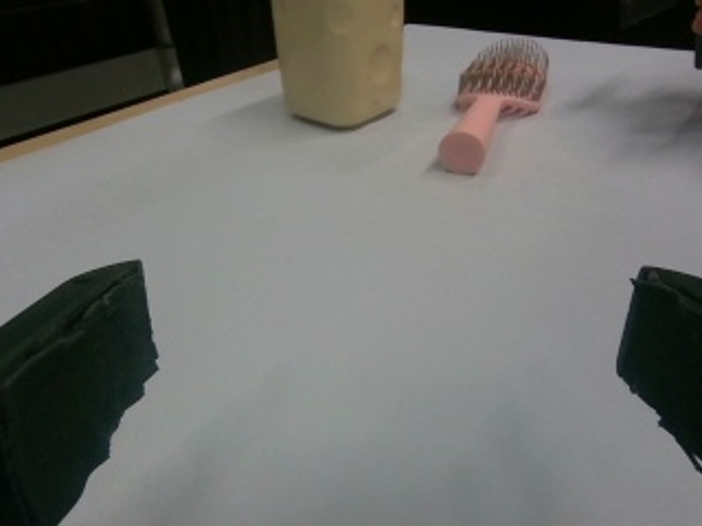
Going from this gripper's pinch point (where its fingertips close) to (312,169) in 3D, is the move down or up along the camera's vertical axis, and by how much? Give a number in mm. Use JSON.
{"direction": "up", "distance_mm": 74}

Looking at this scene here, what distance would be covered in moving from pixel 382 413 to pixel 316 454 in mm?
28

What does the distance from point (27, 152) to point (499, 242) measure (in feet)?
1.264

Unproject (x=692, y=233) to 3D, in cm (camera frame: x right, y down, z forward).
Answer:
(18.1, -1.6, 25.5)

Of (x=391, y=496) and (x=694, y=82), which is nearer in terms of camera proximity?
(x=391, y=496)

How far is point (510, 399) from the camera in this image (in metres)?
0.176

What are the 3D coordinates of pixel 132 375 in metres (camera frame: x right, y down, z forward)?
(-0.040, 0.020, 0.085)

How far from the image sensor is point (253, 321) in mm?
216

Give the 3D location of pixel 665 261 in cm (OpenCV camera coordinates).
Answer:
(15.5, -0.1, 23.6)

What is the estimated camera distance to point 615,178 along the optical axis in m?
0.306

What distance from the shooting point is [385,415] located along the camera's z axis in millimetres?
173

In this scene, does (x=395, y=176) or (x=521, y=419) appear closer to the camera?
(x=521, y=419)

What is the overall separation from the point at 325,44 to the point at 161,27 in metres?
1.433

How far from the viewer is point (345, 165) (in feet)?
1.112

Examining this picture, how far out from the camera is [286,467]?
15.9 cm

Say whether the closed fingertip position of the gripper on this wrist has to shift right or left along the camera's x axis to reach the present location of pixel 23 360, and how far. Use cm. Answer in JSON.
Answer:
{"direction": "left", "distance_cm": 5.1}

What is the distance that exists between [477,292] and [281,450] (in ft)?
0.377

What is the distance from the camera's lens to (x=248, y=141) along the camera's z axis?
0.385 meters

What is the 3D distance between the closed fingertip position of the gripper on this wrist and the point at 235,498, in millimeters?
89

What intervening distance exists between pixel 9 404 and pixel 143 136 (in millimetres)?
394

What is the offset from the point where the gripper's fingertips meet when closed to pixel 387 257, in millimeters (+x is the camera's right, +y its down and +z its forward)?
(12, -10, 136)

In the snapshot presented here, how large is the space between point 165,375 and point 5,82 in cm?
172.7

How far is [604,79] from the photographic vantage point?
0.457 meters

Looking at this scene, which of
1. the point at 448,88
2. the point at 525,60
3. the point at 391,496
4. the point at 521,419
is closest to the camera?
the point at 391,496

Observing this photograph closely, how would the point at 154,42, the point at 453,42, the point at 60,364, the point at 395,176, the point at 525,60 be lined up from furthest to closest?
the point at 154,42 > the point at 453,42 > the point at 525,60 > the point at 395,176 > the point at 60,364

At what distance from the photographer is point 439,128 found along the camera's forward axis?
38.5cm

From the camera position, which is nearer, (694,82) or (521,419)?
(521,419)
